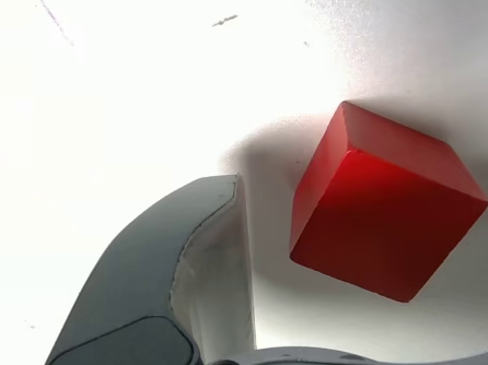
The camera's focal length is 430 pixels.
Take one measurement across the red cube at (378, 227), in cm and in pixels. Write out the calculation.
True size ≈ 5.3 cm
Endpoints: (355, 284), (419, 132)
Size in pixels = √((419 − 355)² + (284 − 132)²) = 165 px
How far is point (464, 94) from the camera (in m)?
0.133
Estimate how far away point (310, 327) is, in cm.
19.6
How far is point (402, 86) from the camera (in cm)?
13.5
